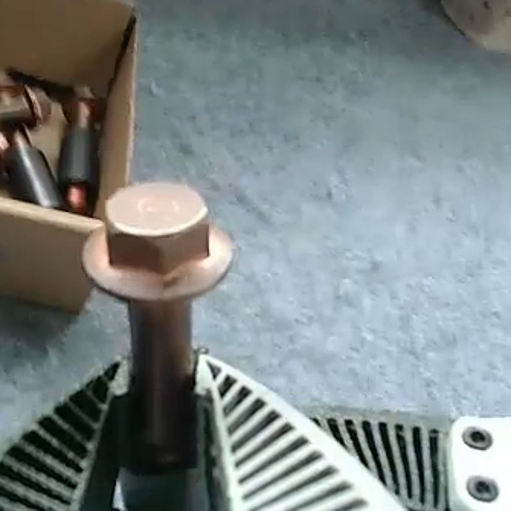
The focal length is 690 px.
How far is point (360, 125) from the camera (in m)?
0.442
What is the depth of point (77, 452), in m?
0.106
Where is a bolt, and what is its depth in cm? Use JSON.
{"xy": [159, 244], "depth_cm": 9.6}
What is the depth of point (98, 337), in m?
0.270
